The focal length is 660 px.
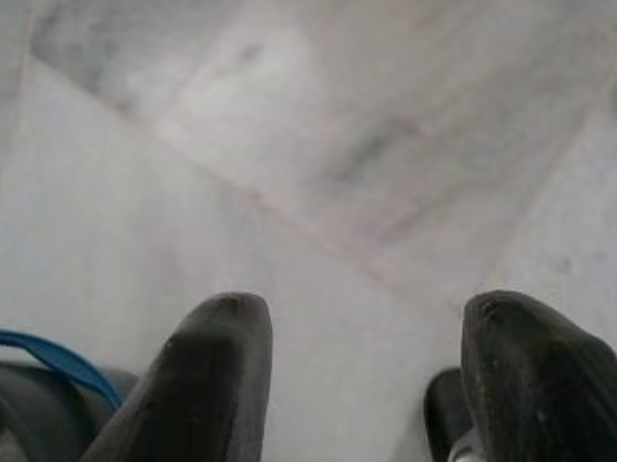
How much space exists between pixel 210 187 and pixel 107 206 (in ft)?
0.396

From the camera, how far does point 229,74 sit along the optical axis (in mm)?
715

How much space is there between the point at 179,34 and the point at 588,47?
429 mm

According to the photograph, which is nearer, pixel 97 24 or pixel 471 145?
pixel 471 145

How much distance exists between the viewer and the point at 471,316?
0.100 m

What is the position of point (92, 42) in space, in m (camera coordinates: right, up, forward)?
(-0.248, 0.215, 0.764)

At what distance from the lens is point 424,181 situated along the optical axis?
64.9 centimetres

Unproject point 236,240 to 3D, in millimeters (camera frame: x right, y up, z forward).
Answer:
(-76, -11, 683)

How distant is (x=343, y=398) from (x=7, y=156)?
1.566 feet

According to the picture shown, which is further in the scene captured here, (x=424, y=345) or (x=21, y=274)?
(x=21, y=274)

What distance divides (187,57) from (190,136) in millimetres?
90

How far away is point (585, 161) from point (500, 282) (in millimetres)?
141

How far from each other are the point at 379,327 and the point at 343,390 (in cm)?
7.1

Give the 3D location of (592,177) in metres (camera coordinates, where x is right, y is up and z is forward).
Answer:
(0.269, 0.050, 0.617)

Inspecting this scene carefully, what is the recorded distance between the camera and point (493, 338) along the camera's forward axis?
8.6 centimetres

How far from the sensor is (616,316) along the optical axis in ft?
1.946

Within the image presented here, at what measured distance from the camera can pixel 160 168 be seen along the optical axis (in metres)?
0.715

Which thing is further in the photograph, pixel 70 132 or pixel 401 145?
pixel 70 132

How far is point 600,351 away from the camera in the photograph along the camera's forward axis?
0.072m

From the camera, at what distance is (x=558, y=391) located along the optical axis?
2.62 inches

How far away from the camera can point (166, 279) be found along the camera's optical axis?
69.3cm
